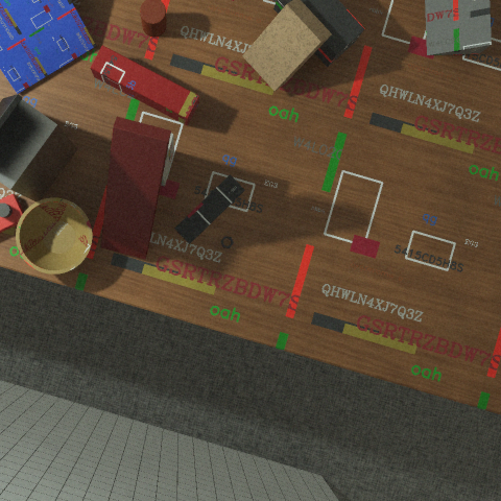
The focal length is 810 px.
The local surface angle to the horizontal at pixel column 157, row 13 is 1°.
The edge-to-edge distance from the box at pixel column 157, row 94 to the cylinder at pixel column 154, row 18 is 4 centimetres.
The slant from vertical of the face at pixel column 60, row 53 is 47°.
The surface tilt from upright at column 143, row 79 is 90°.
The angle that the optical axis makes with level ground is 85°.
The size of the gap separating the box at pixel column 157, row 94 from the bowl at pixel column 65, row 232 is 14 centimetres.
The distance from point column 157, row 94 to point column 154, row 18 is 8 centimetres.
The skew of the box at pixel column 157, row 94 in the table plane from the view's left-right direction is 28°.
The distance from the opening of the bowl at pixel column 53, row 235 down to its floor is 4 centimetres.
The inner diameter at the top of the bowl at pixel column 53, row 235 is 7 centimetres.
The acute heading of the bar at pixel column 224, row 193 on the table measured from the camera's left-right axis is 44°.
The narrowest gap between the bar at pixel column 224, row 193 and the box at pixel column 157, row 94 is 7 centimetres.
